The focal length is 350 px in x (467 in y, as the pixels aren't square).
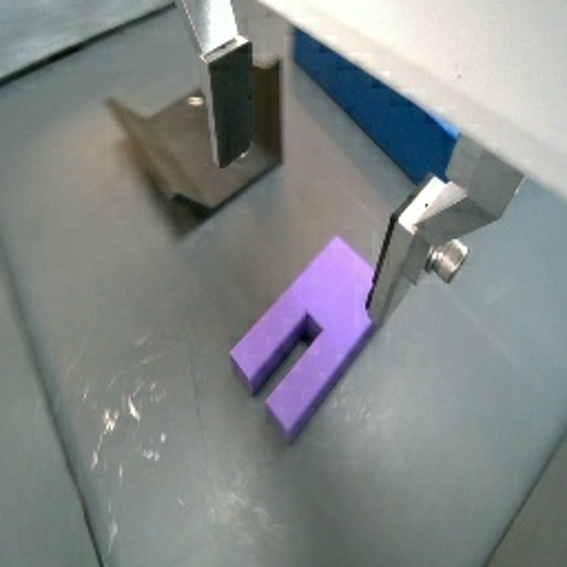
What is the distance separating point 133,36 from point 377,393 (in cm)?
42.1

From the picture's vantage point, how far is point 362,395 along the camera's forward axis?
22.0cm

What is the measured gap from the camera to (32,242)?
282mm

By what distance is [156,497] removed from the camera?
0.197m

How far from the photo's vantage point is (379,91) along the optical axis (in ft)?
0.972

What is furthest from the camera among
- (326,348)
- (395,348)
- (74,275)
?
(74,275)

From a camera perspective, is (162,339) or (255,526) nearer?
(255,526)

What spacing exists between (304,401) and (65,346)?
0.556ft

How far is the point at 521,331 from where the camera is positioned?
23.7 cm

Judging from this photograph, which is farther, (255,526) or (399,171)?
(399,171)

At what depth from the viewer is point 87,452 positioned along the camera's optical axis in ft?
0.684

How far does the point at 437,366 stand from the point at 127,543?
0.202 m

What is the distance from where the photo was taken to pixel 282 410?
0.645 feet

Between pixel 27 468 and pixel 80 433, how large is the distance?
0.107ft

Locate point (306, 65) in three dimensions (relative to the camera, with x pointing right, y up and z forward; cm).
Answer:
(3.2, 17.8, 37.2)

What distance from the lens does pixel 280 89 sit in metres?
0.270

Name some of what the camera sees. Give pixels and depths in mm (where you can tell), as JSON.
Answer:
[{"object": "fixture", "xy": [204, 138]}, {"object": "board", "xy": [375, 116], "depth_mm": 312}]

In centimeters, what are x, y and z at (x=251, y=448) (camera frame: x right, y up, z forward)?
(-1.5, -7.3, 20.8)
